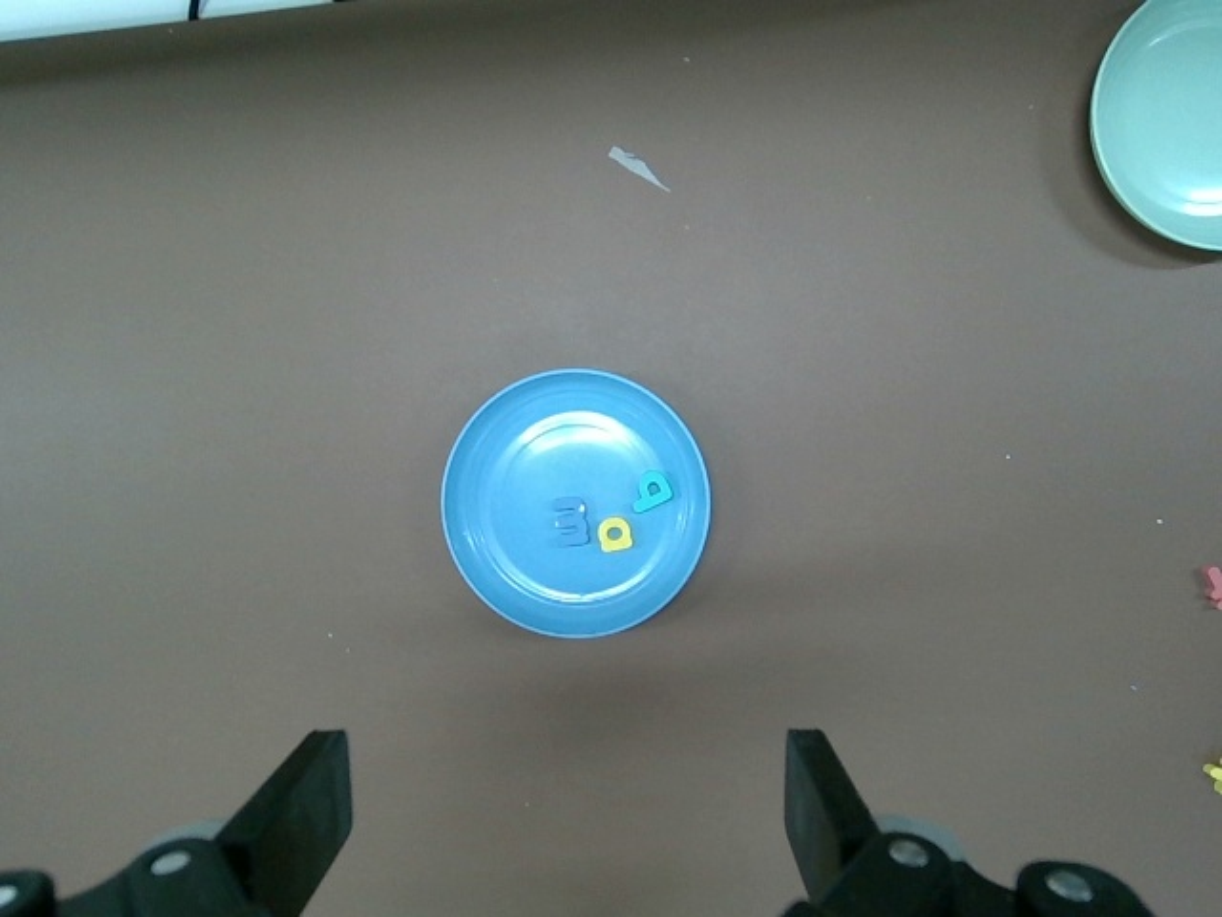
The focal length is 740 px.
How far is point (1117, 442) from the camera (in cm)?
55.3
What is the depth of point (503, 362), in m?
0.56
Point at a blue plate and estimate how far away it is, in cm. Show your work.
Position in the image: (575, 488)
Edges: (575, 369), (575, 637)
Size in pixels = 637 - 369 = 268 px
True size ≈ 19.7 cm
Distance = focal length · true size / size in pixels = 740 · 19.7 / 268 = 54.4 cm
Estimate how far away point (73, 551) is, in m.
0.58
